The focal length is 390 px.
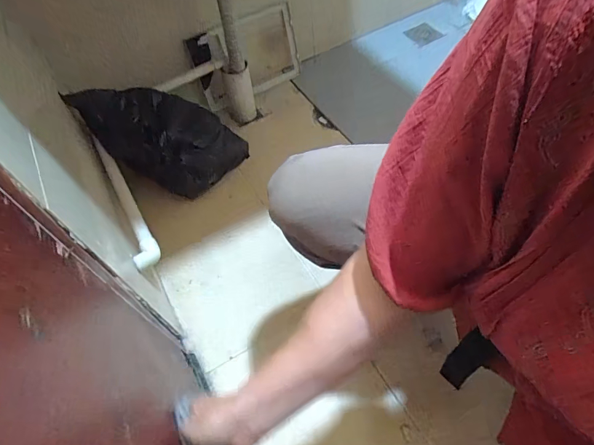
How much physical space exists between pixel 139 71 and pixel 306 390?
1.22 m

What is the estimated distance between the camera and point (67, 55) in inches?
48.26

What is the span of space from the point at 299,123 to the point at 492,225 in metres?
1.02

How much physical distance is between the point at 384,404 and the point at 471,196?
1.801 ft

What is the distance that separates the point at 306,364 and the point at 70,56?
1293 mm

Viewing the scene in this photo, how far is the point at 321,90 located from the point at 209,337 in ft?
3.11

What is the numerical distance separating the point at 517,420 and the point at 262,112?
0.98 metres

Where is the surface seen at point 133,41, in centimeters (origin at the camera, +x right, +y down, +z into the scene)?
(-48.2, -53.2, 115.4)

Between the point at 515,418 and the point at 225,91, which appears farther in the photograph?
the point at 225,91

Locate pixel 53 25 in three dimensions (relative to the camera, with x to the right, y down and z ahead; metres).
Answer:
(-0.710, -0.574, 1.143)

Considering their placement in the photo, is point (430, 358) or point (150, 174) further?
point (150, 174)

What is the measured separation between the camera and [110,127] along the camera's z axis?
0.86 m

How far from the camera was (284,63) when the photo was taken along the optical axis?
1551mm

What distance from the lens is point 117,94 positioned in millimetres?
870

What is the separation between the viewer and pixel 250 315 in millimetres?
854

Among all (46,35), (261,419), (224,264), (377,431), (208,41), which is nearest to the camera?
(261,419)

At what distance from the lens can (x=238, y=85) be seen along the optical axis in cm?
109.2

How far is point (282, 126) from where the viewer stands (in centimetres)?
118.5

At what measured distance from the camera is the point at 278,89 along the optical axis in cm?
121.1

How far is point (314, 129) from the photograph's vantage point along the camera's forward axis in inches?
47.89

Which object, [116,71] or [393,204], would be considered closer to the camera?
[393,204]

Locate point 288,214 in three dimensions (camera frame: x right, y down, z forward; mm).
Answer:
(-11, -9, 484)

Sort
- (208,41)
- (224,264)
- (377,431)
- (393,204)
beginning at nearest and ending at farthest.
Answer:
(393,204)
(377,431)
(224,264)
(208,41)
